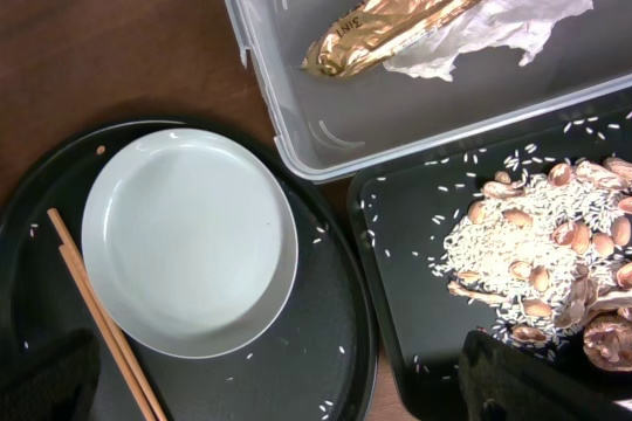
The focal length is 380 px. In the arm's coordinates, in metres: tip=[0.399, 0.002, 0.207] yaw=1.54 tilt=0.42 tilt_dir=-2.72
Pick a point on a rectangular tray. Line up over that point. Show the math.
Rectangular tray: pixel (427, 319)
Going straight down, the gripper lands at: (329, 240)
Error right in the picture ≈ 0.076 m
Error up in the picture ≈ -0.059 m
Picture right, in the arm's axes = (cos(yaw), sin(yaw)) = (cos(1.54), sin(1.54)) = (0.031, 1.000)
Picture up, in the arm's axes = (-sin(yaw), cos(yaw)) = (-1.000, 0.031)
Move = error right * picture right + error up * picture up = 0.076 * (0.031, 1.000) + (-0.059) * (-1.000, 0.031) = (0.061, 0.074) m
Target = tip + move = (0.399, 0.002) + (0.061, 0.074) = (0.460, 0.076) m
Length of the move = sqrt(0.061^2 + 0.074^2) = 0.096 m
Lined up to begin with (within 0.02 m)? 0.096 >= 0.02, so no
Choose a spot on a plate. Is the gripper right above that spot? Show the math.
Plate: pixel (189, 229)
Going straight down, the gripper lands at: (329, 240)
Error right in the picture ≈ -0.118 m
Error up in the picture ≈ 0.005 m
Picture right, in the arm's axes = (cos(yaw), sin(yaw)) = (cos(1.54), sin(1.54)) = (0.031, 1.000)
Picture up, in the arm's axes = (-sin(yaw), cos(yaw)) = (-1.000, 0.031)
Move = error right * picture right + error up * picture up = -0.118 * (0.031, 1.000) + 0.005 * (-1.000, 0.031) = (-0.009, -0.118) m
Target = tip + move = (0.399, 0.002) + (-0.009, -0.118) = (0.390, -0.116) m
Length of the move = sqrt((-0.009)^2 + (-0.118)^2) = 0.118 m
Lined up (within 0.02 m)? 0.118 >= 0.02, so no
